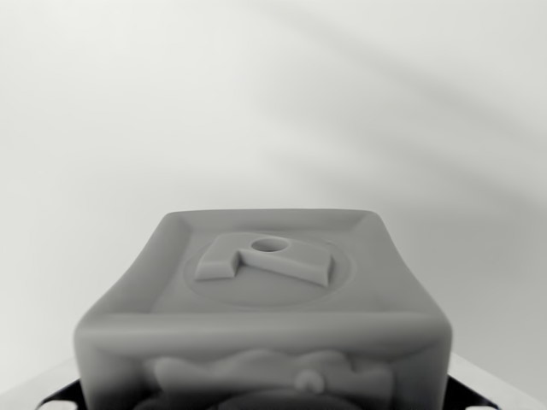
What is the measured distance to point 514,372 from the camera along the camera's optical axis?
0.28 m

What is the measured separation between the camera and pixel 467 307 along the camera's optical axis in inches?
10.71

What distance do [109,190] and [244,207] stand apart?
7.8 centimetres

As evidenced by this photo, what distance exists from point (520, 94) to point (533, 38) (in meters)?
0.03

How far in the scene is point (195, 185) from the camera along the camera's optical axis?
251 mm

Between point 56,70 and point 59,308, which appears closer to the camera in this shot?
point 56,70

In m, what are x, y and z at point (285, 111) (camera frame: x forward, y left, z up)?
(0.239, -0.003, 0.052)

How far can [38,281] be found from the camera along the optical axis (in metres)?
0.27

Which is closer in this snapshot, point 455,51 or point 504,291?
point 455,51

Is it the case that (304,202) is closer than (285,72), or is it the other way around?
(285,72)

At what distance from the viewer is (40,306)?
0.27 m

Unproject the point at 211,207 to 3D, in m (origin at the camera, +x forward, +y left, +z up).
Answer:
(0.254, 0.040, 0.000)

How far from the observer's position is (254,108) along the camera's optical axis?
0.24m

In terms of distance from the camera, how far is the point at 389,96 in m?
0.24

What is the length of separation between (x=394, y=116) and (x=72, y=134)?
0.18 m

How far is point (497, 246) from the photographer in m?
0.26

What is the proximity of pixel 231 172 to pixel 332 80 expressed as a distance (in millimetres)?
76

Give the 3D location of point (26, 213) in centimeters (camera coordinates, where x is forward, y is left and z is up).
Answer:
(25.5, 14.8, -0.4)

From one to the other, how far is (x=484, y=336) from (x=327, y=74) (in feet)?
0.63

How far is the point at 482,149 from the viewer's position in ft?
0.80

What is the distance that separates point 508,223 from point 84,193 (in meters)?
0.25
